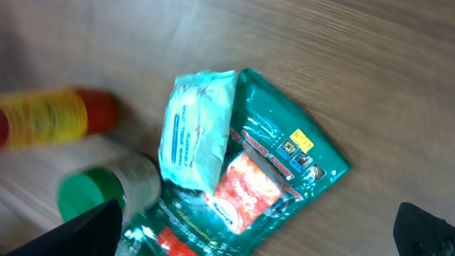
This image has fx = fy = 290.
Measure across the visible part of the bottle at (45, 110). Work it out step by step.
Real size ≈ 5.0 cm
Edge pixels: (43, 90), (50, 142)
Apparent size = √((50 - 43)² + (142 - 90)²) = 52 px
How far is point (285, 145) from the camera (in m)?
0.273
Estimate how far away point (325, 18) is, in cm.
26.9
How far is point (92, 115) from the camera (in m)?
0.302
